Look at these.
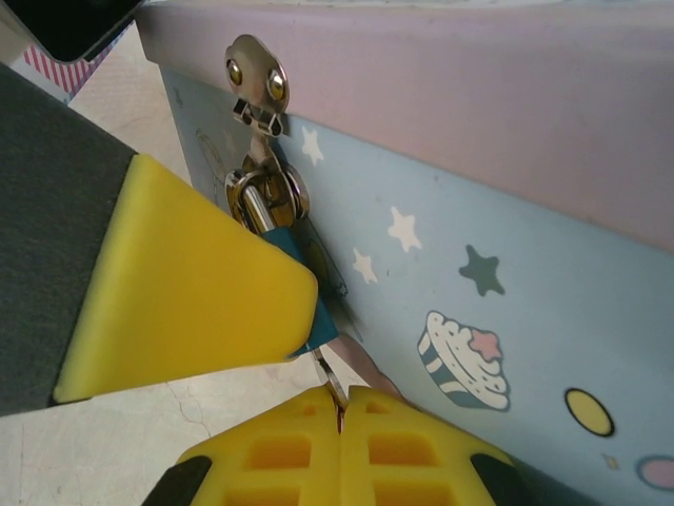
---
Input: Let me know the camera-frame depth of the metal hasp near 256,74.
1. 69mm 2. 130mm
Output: 1. 69mm
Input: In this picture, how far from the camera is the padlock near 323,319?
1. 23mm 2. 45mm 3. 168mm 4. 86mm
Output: 4. 86mm
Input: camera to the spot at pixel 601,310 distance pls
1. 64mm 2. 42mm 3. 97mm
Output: 2. 42mm
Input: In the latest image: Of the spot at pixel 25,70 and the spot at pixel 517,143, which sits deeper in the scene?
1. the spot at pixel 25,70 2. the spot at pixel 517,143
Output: 1. the spot at pixel 25,70
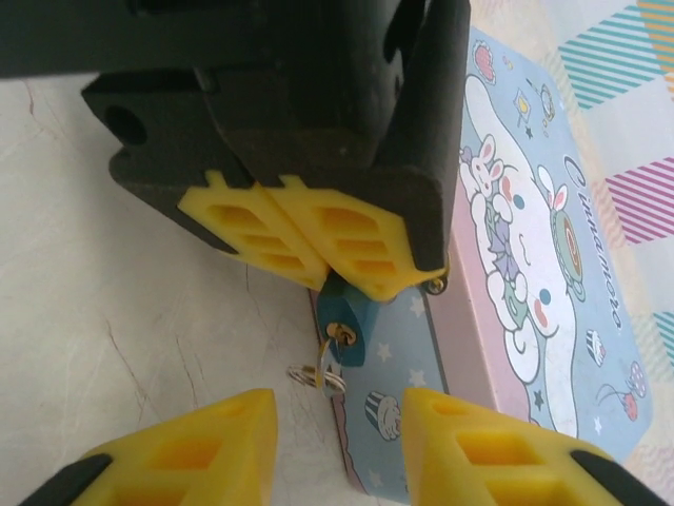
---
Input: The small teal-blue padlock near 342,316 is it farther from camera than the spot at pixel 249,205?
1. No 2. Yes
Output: 2. Yes
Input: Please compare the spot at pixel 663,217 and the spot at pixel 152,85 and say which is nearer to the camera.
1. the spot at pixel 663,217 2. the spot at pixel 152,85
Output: 2. the spot at pixel 152,85
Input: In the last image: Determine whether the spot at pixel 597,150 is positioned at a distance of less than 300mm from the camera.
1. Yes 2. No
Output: 2. No
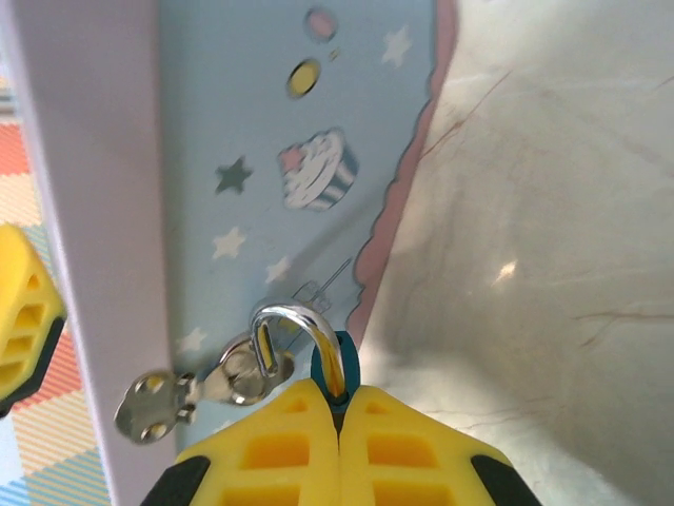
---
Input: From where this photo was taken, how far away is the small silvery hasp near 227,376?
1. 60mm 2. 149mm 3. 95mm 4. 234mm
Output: 3. 95mm
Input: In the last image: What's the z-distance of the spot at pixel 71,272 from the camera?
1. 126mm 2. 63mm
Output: 2. 63mm
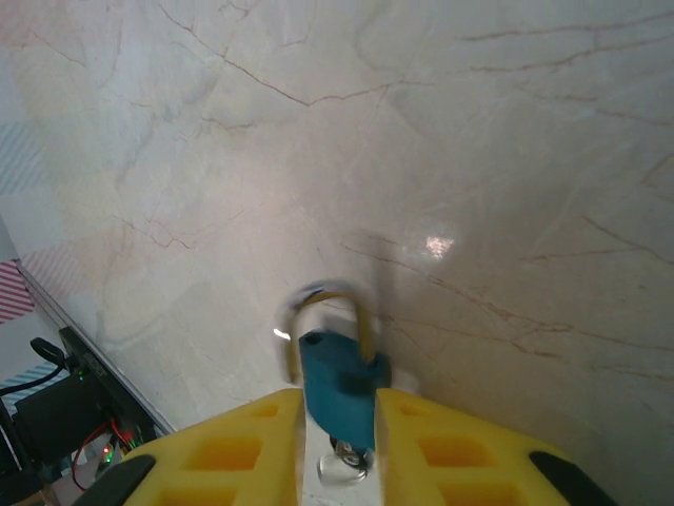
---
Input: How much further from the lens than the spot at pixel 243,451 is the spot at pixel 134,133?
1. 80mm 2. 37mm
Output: 1. 80mm
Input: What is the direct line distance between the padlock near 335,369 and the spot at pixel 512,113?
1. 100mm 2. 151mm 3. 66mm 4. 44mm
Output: 3. 66mm
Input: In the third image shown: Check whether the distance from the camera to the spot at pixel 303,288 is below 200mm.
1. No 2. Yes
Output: 2. Yes
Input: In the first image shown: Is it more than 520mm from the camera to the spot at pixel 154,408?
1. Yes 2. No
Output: 2. No
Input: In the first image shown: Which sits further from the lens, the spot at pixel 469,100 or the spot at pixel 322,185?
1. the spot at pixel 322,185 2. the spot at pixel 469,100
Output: 1. the spot at pixel 322,185
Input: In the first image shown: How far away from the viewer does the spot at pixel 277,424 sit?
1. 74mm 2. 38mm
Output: 1. 74mm
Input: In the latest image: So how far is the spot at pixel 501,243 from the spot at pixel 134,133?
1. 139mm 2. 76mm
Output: 1. 139mm
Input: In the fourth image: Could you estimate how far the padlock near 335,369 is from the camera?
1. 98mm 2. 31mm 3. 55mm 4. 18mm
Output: 1. 98mm
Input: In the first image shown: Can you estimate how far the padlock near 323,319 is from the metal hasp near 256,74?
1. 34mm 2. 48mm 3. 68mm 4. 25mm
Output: 2. 48mm
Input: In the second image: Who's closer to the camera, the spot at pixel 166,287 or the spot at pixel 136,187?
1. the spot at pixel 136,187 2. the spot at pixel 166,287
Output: 1. the spot at pixel 136,187
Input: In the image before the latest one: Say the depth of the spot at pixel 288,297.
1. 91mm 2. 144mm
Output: 1. 91mm
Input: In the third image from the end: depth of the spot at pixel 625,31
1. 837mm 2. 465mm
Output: 2. 465mm
